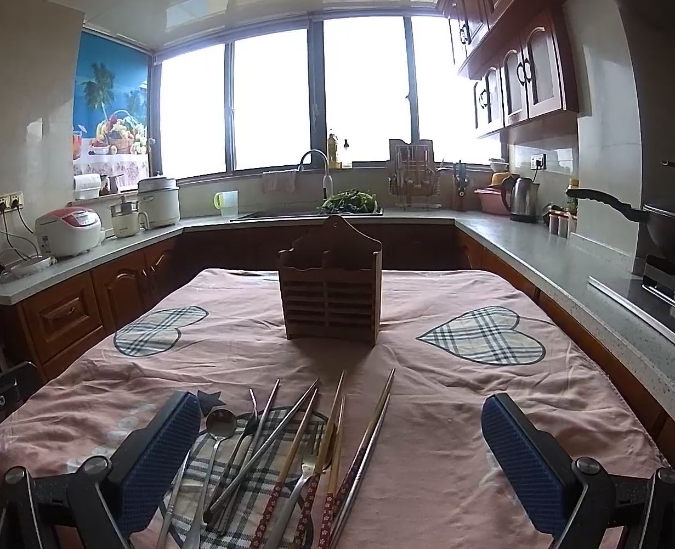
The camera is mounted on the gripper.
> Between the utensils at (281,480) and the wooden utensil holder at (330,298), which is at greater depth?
The wooden utensil holder is deeper.
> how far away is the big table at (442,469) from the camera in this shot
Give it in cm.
About 25.5 cm from the camera.
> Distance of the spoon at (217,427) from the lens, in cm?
Maybe 32.1 cm.
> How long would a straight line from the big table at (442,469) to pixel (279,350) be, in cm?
It comes to 30.0 cm.
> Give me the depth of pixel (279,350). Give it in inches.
Around 19.2 in.
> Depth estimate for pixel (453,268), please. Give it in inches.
The depth is 62.2 in.
